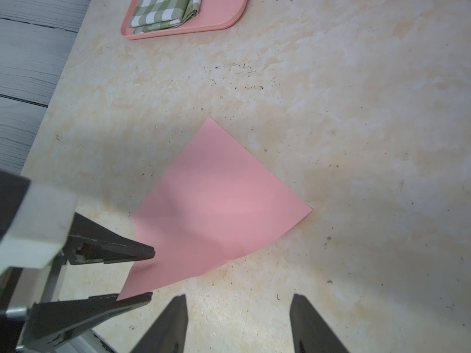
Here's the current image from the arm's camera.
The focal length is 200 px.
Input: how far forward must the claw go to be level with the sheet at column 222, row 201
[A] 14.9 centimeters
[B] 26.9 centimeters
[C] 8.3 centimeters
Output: [A] 14.9 centimeters
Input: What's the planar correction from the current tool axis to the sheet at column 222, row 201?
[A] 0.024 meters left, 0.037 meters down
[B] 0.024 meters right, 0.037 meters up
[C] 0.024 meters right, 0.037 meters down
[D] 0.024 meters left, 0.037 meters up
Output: [A] 0.024 meters left, 0.037 meters down
